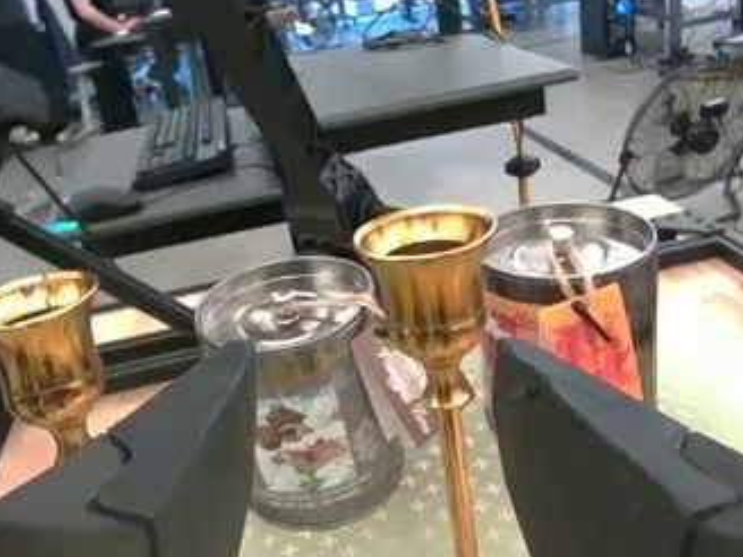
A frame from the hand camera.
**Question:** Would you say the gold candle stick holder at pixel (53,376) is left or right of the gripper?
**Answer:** Left.

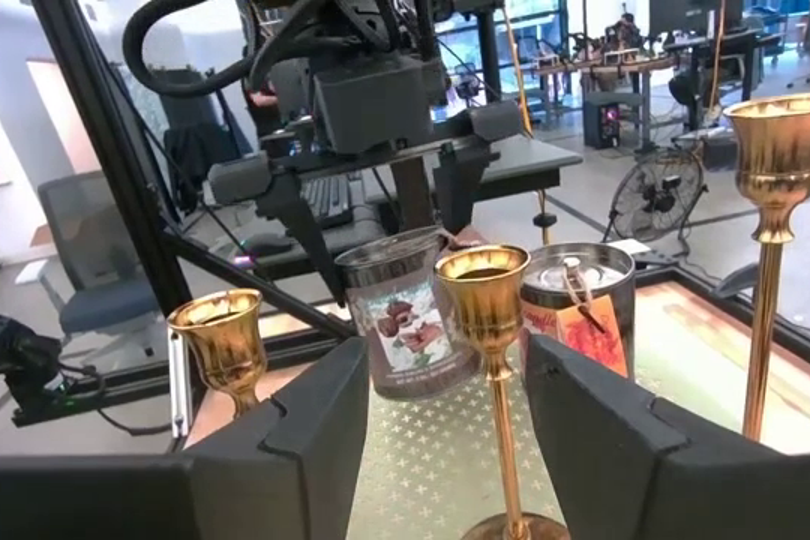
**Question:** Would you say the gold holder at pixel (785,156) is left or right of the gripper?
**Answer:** Right.

